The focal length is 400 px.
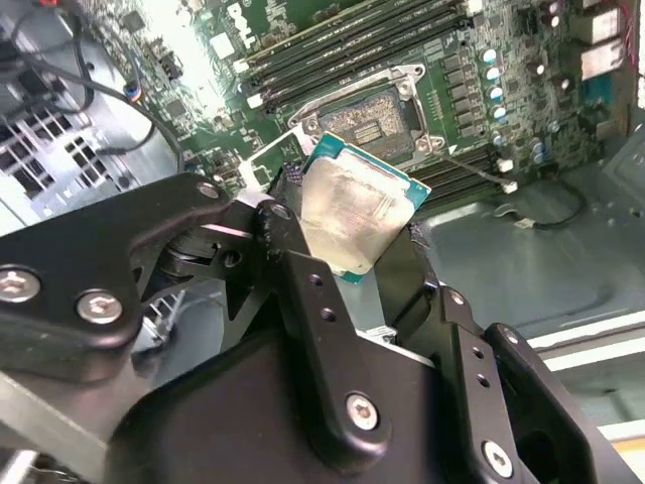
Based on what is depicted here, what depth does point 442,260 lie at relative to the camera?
0.984ft

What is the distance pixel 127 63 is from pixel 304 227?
210 mm

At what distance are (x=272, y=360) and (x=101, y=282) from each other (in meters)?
0.032

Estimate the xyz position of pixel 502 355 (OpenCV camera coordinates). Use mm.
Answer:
(48, 31, 106)

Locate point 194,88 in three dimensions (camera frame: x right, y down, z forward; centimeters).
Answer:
(-8.9, -10.7, 28.1)

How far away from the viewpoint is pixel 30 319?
0.054 meters

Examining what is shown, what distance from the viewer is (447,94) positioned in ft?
0.914

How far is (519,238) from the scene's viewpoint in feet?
0.942

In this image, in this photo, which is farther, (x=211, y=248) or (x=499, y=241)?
(x=499, y=241)

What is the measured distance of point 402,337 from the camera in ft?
0.396

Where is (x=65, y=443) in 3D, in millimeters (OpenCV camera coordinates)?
(-35, 28, 54)

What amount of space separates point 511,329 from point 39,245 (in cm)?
11.6

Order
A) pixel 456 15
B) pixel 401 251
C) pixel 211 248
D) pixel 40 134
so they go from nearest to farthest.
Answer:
pixel 211 248 → pixel 401 251 → pixel 456 15 → pixel 40 134

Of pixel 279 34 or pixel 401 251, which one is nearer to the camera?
pixel 401 251

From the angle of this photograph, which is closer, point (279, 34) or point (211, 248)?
point (211, 248)

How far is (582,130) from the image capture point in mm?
295

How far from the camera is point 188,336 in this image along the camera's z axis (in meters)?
0.352

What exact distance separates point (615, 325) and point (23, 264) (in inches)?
9.67

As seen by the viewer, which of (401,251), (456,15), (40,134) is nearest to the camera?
(401,251)

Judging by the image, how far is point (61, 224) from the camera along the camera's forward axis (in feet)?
0.233

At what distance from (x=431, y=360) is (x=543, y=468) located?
1.24 inches

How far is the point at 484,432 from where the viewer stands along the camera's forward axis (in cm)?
7.1
